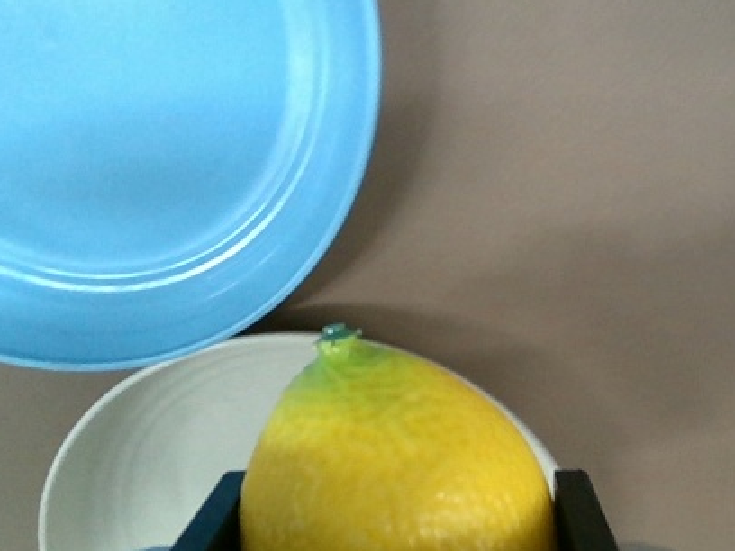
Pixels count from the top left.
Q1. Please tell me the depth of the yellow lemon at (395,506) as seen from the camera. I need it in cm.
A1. About 12 cm

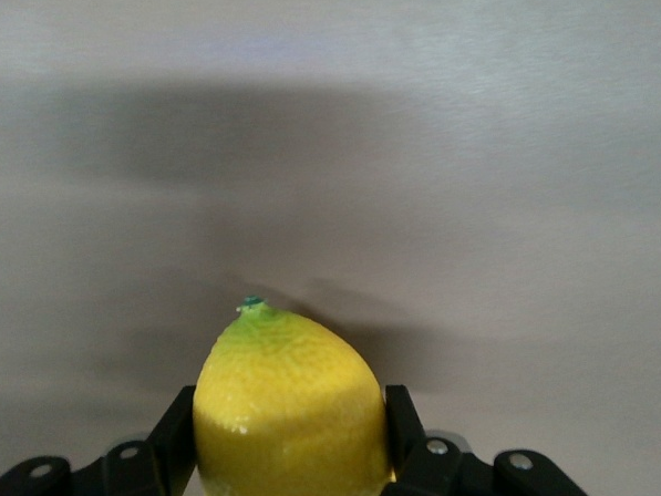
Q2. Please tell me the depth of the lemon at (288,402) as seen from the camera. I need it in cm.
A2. About 12 cm

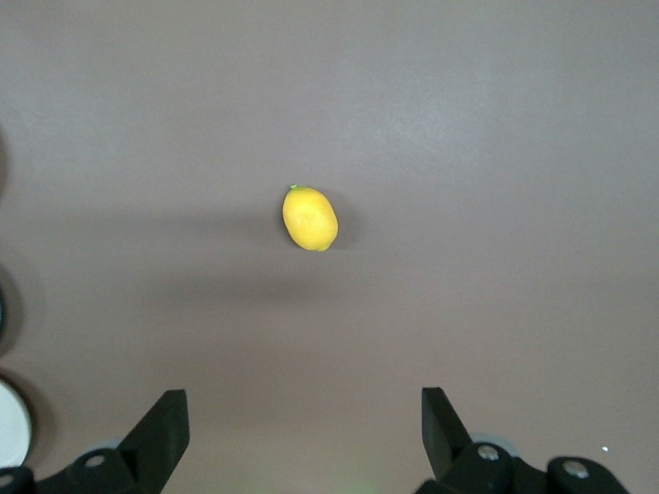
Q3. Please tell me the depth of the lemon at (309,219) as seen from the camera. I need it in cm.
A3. About 51 cm

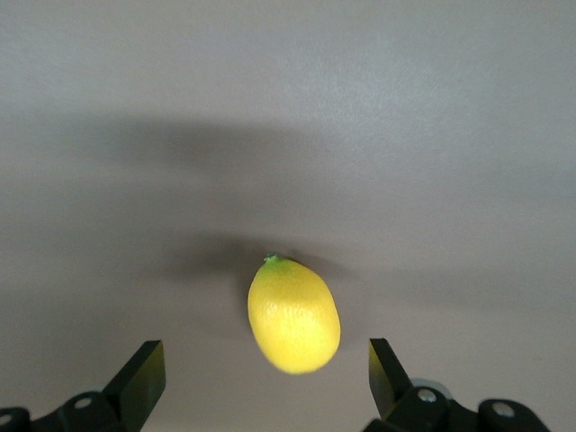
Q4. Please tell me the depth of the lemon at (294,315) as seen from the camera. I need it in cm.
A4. About 23 cm

